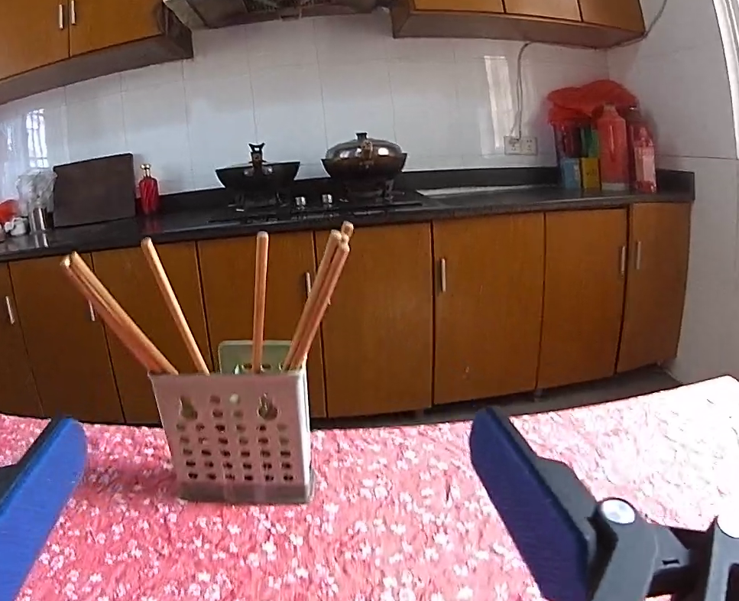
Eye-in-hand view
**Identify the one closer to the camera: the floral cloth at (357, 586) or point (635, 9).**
floral cloth at (357, 586)

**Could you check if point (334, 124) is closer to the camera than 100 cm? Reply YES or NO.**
NO.

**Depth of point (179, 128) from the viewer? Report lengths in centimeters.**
177.9

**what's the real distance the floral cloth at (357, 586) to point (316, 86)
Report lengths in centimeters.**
186.7

